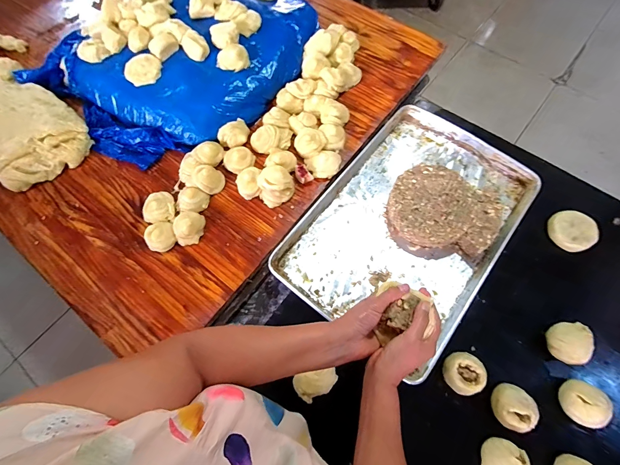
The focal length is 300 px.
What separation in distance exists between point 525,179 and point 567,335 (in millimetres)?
378

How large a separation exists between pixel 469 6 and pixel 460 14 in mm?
119

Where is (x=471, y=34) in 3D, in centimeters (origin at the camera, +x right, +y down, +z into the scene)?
(109.0, -133.4, 203.1)

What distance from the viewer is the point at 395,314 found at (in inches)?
16.83

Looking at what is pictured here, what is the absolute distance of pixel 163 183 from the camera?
0.794 metres

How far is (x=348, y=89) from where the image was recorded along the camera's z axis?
880mm

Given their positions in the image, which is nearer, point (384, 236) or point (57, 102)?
point (384, 236)

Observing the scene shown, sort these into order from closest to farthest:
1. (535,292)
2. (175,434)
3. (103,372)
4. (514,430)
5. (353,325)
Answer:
1. (175,434)
2. (103,372)
3. (353,325)
4. (514,430)
5. (535,292)

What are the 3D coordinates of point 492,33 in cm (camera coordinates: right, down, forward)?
(122.6, -133.6, 202.5)

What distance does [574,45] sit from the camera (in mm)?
1909

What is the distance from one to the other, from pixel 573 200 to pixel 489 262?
1.189 ft

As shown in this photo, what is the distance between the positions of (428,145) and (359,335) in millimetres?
623

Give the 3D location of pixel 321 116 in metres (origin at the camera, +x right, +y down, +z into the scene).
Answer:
(0.030, -0.317, 0.821)

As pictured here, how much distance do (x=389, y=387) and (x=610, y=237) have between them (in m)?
0.788

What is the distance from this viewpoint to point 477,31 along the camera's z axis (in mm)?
2034

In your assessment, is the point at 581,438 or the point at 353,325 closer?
the point at 353,325

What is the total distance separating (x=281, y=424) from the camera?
15.64 inches

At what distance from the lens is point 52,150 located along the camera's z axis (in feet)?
2.591

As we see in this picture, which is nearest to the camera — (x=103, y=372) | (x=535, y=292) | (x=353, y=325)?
(x=103, y=372)

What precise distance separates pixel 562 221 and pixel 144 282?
3.271ft

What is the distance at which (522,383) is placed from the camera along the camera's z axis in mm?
630

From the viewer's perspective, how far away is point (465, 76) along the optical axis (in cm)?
188.5
